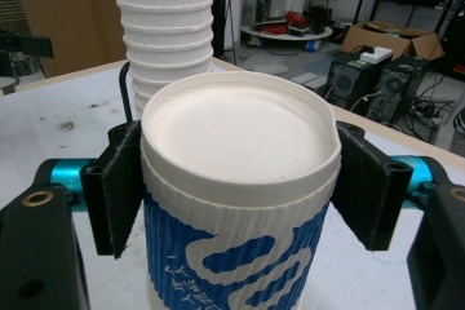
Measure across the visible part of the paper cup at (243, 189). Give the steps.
Actual size ≈ 5.3 cm
Edge pixels: (146, 191), (332, 189)
Size in pixels = sqrt((332 - 146)^2 + (191 - 189)^2) = 186 px
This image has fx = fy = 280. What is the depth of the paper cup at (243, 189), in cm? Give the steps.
Depth = focal length * actual size / size in pixels = 280 * 5.3 / 186 = 8.0 cm
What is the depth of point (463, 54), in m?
2.136
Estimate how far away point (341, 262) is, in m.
0.245
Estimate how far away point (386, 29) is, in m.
2.358
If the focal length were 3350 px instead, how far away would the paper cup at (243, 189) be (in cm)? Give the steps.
Depth = focal length * actual size / size in pixels = 3350 * 5.3 / 186 = 95.5 cm
